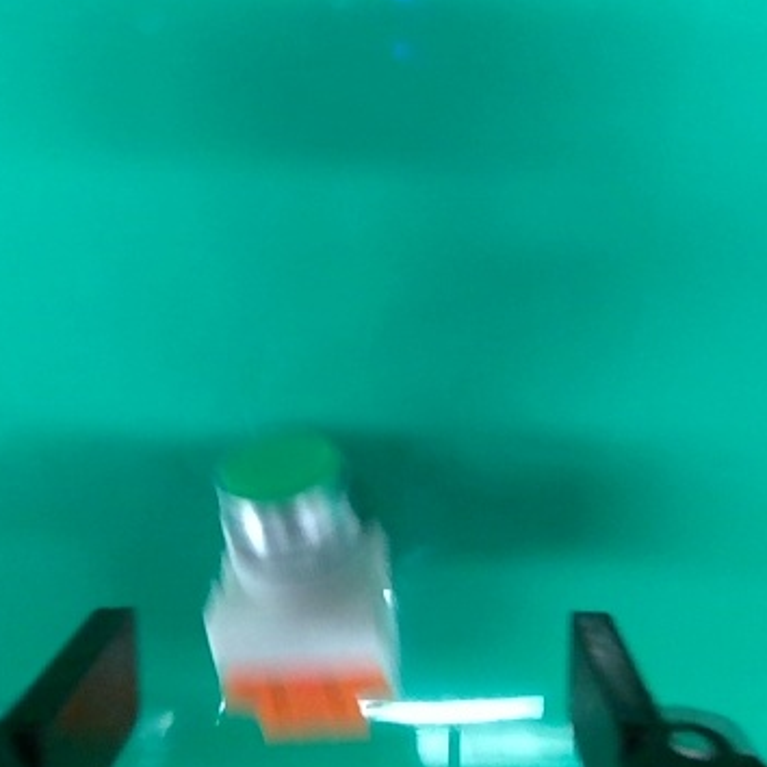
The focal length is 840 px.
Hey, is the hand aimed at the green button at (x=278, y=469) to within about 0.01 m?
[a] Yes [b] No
b
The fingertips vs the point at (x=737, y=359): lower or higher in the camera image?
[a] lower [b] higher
a
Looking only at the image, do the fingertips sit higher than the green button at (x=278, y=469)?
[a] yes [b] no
b
